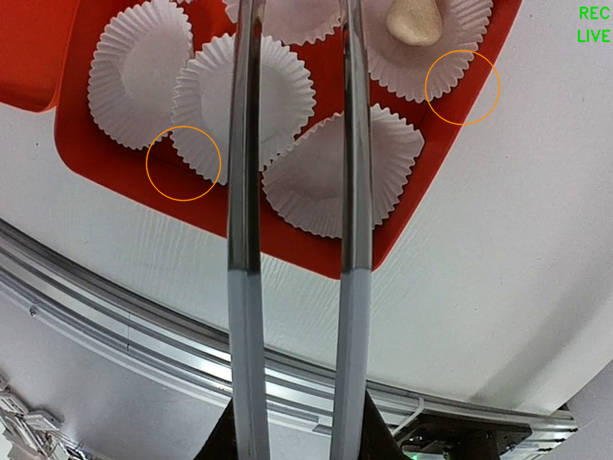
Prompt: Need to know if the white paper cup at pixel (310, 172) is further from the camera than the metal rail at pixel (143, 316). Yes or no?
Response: no

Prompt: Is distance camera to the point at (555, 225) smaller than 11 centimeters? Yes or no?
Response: no

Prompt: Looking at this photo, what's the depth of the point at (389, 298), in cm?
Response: Depth: 23.5 centimeters.

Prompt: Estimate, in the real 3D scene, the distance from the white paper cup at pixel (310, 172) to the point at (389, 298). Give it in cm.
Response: Best guess: 11.4 centimeters.

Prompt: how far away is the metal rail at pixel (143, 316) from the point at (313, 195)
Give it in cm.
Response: I get 18.4 centimeters.

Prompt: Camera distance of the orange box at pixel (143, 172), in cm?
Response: I'd estimate 16.8 centimeters.

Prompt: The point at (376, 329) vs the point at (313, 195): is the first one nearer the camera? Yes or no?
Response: no

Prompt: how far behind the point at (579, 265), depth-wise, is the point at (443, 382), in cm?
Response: The point at (443, 382) sits 7.2 centimeters further back.

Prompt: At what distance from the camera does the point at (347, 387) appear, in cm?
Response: 5.8 centimeters from the camera.

